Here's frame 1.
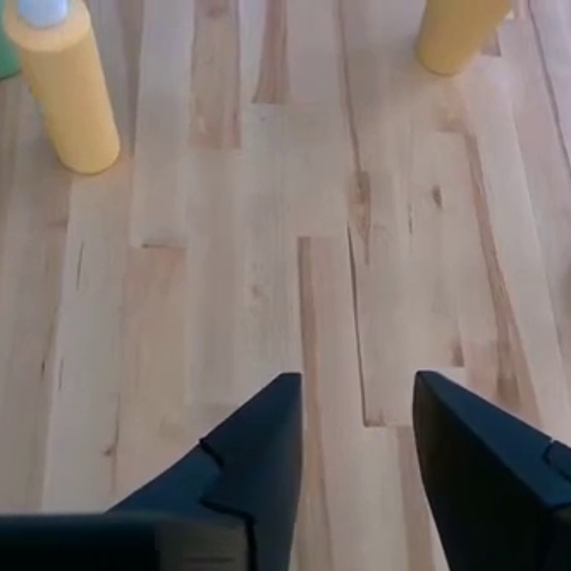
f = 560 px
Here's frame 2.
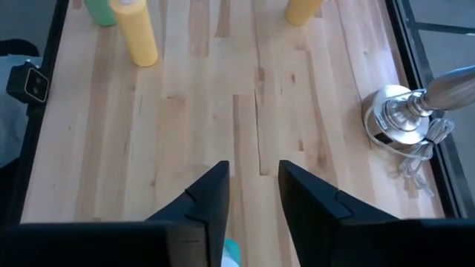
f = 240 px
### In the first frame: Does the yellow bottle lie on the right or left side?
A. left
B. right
A

